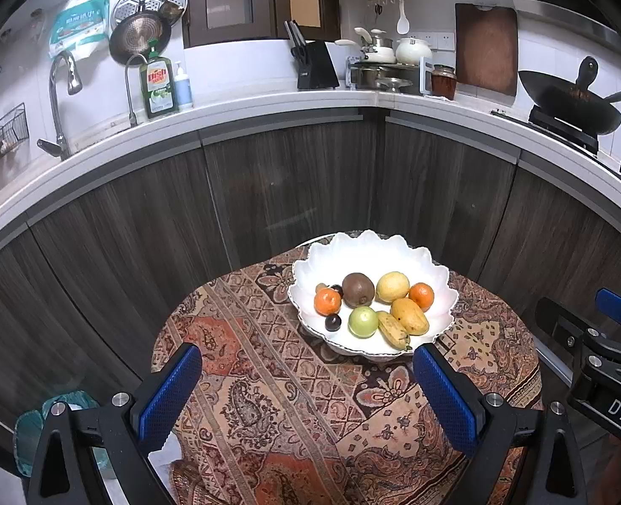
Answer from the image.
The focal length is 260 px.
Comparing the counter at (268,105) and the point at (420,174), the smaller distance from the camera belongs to the counter at (268,105).
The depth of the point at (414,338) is 38 cm.
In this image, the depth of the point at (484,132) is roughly 37 cm.
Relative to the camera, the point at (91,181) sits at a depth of 33 cm.
